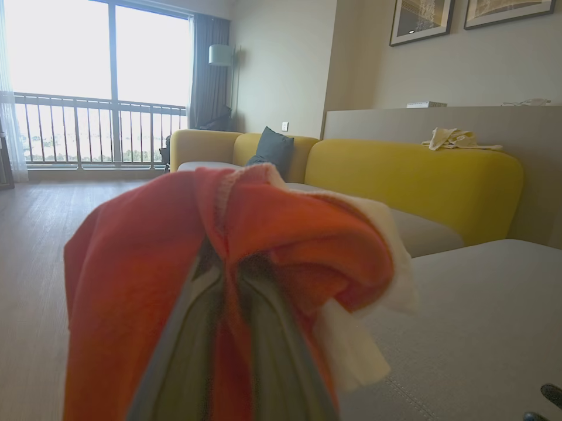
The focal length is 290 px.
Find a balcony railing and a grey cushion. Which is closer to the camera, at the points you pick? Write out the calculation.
Balcony railing: pixel (68, 124), depth ≈ 312.7 cm
Grey cushion: pixel (274, 152), depth ≈ 215.0 cm
Comparison: 215.0 < 312.7
Closer: grey cushion
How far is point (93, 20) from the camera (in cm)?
299.7
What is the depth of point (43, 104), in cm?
297.7
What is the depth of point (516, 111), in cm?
120.7
